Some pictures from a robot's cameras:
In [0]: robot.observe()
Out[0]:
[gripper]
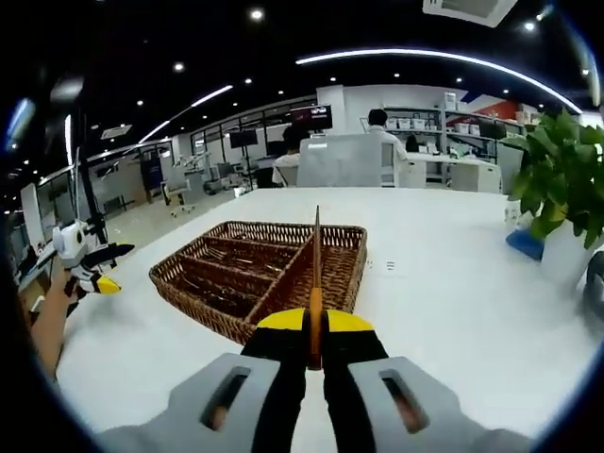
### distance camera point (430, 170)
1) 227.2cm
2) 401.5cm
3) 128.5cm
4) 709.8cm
2)

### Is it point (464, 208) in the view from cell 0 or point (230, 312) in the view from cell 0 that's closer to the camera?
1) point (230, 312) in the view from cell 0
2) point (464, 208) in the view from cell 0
1)

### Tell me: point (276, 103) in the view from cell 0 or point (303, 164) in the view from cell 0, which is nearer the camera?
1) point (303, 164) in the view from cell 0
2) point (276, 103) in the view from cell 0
1)

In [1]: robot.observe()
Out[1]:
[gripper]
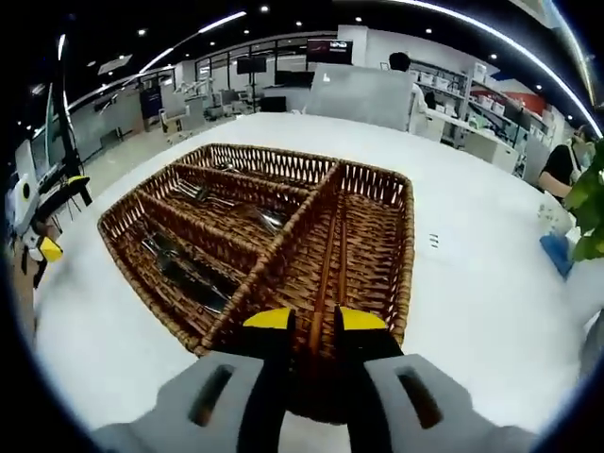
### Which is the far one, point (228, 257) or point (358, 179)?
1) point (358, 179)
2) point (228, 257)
1)

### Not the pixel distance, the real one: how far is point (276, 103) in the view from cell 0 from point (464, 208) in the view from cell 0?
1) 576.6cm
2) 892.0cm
1)

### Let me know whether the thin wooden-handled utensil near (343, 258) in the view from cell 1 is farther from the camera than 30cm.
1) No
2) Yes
1)

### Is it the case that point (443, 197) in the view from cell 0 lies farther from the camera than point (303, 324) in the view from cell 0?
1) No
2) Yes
2)

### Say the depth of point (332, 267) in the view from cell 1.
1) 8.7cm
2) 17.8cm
2)

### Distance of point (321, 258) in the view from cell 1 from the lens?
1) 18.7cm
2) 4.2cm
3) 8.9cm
1)

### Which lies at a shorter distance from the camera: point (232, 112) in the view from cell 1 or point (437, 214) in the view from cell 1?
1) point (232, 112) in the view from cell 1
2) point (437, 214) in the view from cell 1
2)

